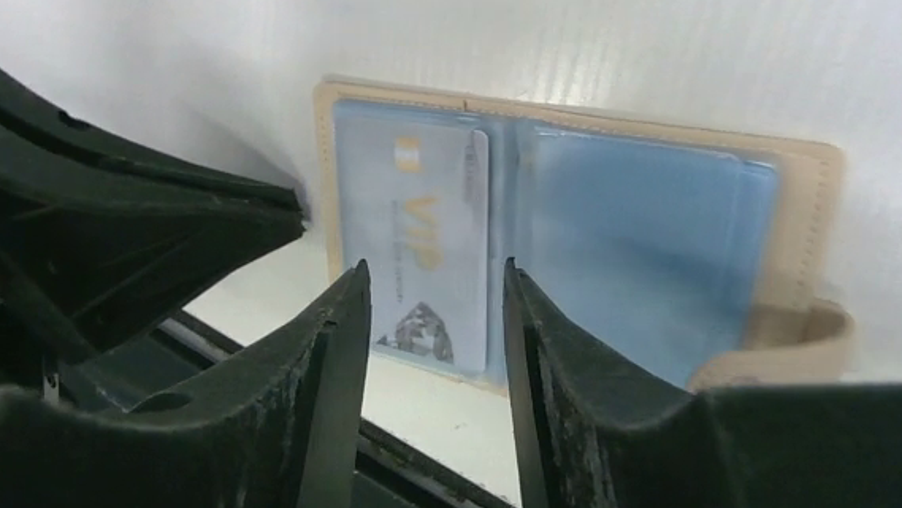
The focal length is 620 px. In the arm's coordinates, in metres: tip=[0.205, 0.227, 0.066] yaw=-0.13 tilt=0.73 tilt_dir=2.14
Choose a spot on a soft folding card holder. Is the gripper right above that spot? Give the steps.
Soft folding card holder: at (676, 238)
Spot straight below the gripper: (520, 220)
Error right in the image ≈ 0.045 m
Error up in the image ≈ 0.003 m
Image right, in the arm's axes = (cos(yaw), sin(yaw)) = (cos(-0.13), sin(-0.13)) = (0.992, -0.130)
Image up, in the arm's axes = (-sin(yaw), cos(yaw)) = (0.130, 0.992)
Move = error right × image right + error up × image up = 0.045 × (0.992, -0.130) + 0.003 × (0.130, 0.992) = (0.045, -0.003) m
Target = tip + move = (0.205, 0.227) + (0.045, -0.003) = (0.250, 0.224) m
Distance to move = √(0.045² + (-0.003)²) = 0.045 m
Lined up (within 0.02 m)? 0.045 ≥ 0.02, so no
